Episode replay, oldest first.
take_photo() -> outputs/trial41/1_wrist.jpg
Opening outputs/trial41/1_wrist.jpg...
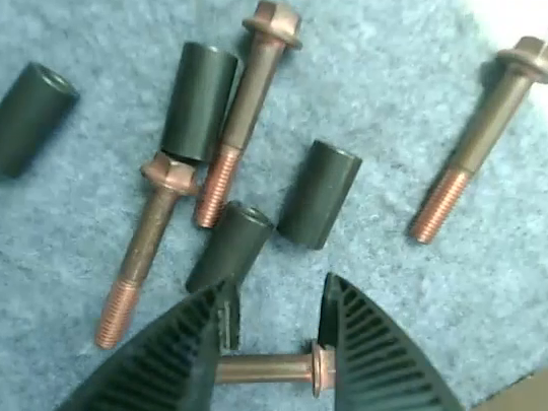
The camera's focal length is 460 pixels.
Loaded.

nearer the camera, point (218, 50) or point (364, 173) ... Point (218, 50).
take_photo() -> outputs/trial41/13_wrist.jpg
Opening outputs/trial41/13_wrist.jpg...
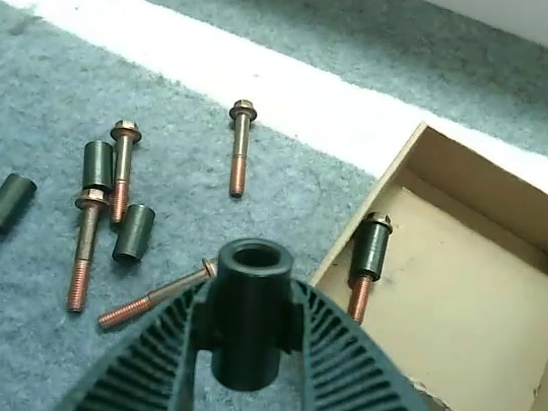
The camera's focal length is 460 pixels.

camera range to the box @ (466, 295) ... 29.6 centimeters.
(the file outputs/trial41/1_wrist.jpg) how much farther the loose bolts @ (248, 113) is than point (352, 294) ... 3.0 centimeters.
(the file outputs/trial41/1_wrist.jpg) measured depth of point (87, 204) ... 16.0 centimeters.
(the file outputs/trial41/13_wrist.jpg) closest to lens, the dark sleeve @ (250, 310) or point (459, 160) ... The dark sleeve @ (250, 310).
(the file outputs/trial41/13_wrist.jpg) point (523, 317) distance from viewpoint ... 29.4 centimeters.
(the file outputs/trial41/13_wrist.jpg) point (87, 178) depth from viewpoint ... 28.6 centimeters.
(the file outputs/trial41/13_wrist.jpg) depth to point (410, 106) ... 37.4 centimeters.
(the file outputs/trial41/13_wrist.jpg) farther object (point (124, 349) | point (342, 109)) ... Point (342, 109).
